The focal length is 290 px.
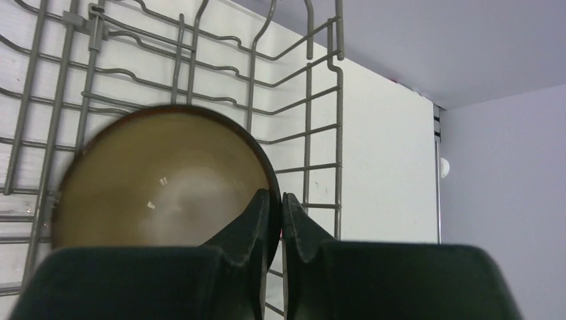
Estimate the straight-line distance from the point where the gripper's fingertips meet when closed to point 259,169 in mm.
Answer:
16

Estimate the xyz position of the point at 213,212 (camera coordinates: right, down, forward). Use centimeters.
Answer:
(-4.1, 3.2, 17.5)

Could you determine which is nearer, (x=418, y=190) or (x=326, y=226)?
(x=326, y=226)

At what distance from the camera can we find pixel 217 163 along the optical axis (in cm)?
16.5

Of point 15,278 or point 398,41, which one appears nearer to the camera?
point 15,278

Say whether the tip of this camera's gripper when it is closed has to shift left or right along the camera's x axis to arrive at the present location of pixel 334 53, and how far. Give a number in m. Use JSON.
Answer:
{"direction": "right", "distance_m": 0.045}

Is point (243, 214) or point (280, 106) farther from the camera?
point (280, 106)

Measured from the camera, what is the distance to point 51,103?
18.4 cm

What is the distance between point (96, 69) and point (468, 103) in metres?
0.574

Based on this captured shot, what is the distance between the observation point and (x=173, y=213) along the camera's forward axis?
0.566 feet

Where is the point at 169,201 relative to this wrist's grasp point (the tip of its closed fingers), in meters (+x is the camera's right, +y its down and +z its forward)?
(-0.062, 0.006, 0.021)

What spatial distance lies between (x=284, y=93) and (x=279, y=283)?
190 mm

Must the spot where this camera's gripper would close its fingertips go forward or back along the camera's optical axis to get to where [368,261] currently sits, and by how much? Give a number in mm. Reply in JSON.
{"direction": "back", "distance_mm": 117}

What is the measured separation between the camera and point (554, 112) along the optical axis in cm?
43.4

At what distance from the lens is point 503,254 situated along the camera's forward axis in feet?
1.506

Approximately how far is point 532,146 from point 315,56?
1.264 feet

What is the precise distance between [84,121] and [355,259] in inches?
8.52

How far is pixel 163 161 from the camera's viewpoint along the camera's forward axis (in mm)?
163

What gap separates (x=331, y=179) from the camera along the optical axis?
33.7 centimetres

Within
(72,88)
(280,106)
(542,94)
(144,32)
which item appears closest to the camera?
(72,88)

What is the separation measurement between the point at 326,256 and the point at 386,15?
329 mm

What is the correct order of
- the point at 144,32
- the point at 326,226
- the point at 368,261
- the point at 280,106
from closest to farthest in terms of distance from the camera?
1. the point at 368,261
2. the point at 144,32
3. the point at 280,106
4. the point at 326,226

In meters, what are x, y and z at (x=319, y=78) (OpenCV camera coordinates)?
(0.045, -0.095, 0.341)

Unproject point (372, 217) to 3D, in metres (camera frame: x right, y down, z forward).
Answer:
(0.118, 0.075, 0.375)

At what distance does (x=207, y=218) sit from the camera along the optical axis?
0.175 meters

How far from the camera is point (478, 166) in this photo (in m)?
0.506

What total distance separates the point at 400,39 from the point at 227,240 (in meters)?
0.347
